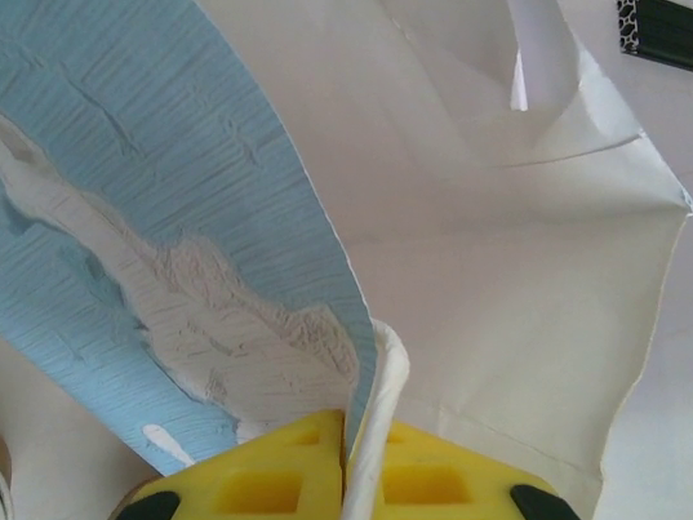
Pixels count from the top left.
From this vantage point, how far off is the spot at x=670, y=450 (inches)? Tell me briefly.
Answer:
Somewhere near 20.1 inches.
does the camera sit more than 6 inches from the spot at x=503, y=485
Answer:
Nope.
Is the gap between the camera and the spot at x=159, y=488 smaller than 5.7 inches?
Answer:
Yep.
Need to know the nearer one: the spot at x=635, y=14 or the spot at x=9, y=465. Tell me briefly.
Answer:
The nearer one is the spot at x=9, y=465.
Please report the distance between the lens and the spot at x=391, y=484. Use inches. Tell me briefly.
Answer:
2.8 inches, roughly.
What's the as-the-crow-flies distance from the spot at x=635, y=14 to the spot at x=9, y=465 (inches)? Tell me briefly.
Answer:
Close to 25.5 inches.
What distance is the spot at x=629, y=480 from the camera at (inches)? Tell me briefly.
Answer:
Depth: 18.9 inches.
